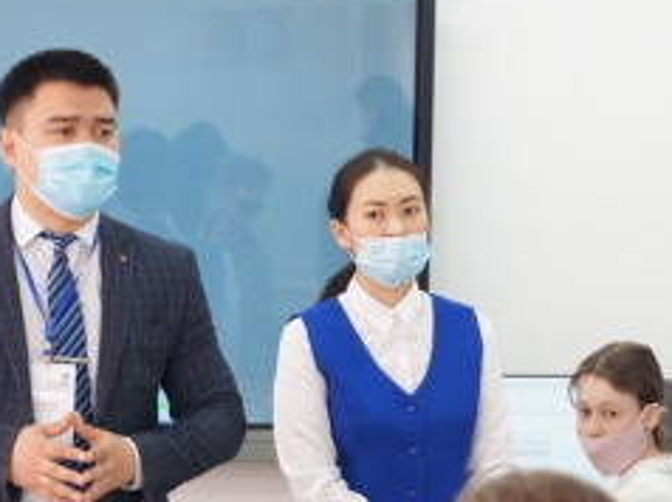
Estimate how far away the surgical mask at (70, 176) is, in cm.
537.0
